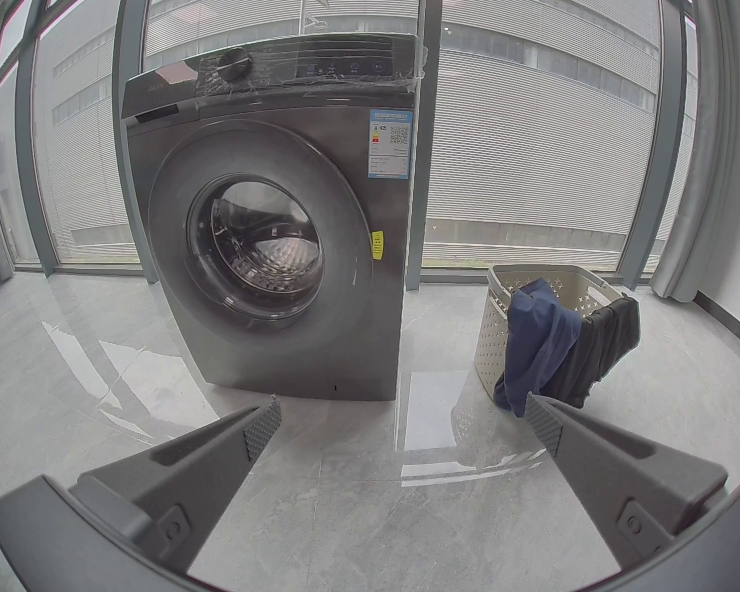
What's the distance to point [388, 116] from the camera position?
~34.7 cm
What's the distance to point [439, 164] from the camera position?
~108.3 cm
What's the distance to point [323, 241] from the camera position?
~44.4 cm
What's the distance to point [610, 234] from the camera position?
~120.8 cm
